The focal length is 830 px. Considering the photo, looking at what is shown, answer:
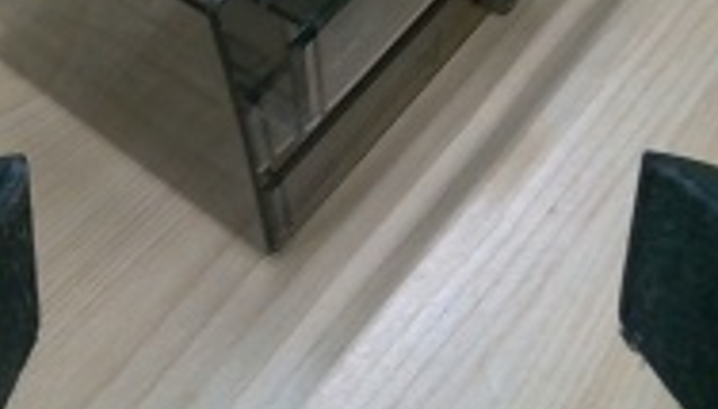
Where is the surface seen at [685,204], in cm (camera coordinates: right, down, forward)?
(3.4, 0.0, 9.3)

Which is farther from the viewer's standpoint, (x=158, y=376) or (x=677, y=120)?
(x=677, y=120)

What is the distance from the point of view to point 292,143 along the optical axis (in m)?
0.203

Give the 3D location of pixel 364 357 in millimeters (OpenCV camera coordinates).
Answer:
(0, 40, 223)

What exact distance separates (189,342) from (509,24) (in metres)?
0.145

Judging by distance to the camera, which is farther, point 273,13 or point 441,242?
point 441,242

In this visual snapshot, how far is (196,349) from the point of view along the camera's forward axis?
22.3cm

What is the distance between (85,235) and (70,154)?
0.098ft

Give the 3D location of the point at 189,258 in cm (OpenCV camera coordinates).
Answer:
(-5.0, 1.5, 23.6)

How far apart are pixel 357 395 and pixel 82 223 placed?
0.314ft

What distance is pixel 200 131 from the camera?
19.6 cm

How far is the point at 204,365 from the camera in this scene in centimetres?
22.1

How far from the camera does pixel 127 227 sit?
9.49 inches

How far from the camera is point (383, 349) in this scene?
0.224 meters

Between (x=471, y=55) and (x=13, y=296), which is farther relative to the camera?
(x=471, y=55)

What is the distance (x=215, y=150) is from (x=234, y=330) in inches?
2.15

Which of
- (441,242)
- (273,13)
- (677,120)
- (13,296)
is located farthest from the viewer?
(677,120)

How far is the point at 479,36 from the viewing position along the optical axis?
27.6 cm

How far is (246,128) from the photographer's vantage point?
18.0 centimetres

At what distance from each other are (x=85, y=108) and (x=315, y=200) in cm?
7.7

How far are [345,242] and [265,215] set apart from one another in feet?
0.103

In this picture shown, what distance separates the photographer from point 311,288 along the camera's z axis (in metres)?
0.232

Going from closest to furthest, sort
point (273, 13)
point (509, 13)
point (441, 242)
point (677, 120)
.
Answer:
point (273, 13) < point (441, 242) < point (677, 120) < point (509, 13)
